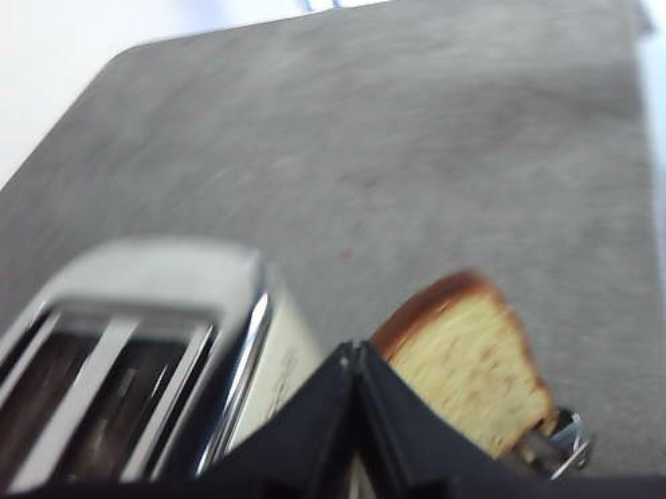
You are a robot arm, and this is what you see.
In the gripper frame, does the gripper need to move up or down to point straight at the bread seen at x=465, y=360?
down
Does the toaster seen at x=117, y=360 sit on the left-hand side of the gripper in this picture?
yep
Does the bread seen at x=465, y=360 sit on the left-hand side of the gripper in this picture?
nope
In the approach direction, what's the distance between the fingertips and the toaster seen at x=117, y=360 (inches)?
approx. 5.4 in
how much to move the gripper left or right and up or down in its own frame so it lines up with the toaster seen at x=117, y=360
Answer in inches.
left 4.4 in / down 3.3 in
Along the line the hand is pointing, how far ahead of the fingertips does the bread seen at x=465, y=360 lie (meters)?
approx. 0.168 m
